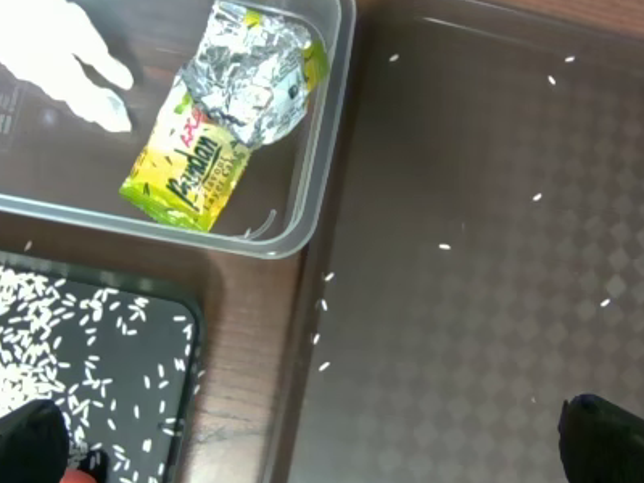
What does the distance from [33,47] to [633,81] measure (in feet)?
1.196

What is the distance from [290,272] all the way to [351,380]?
71 mm

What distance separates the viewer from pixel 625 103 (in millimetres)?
342

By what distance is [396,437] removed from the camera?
29.8 cm

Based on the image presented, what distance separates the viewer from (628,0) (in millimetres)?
357

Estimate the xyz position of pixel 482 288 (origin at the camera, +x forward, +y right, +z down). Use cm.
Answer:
(31.5, 9.6, 2.8)

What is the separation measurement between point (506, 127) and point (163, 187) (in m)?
0.213

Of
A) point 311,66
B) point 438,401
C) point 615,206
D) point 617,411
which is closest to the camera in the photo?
point 617,411

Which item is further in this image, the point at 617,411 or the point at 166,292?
the point at 166,292

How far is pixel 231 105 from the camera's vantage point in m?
0.270

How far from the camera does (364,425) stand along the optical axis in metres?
0.297

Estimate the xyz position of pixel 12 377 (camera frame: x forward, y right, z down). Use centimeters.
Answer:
(28.0, -16.9, 7.4)

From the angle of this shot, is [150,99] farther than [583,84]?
No

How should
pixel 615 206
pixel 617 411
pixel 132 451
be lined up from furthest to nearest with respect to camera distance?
pixel 615 206, pixel 132 451, pixel 617 411

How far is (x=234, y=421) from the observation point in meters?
0.292

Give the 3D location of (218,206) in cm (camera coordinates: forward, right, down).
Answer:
(30.3, -6.0, -2.0)

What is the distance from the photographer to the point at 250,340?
299 mm

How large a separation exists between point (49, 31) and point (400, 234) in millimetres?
220

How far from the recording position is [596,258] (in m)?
0.325

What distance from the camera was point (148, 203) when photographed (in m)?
0.298

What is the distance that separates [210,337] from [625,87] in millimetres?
309

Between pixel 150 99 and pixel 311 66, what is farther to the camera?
pixel 150 99

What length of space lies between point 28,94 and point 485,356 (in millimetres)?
310
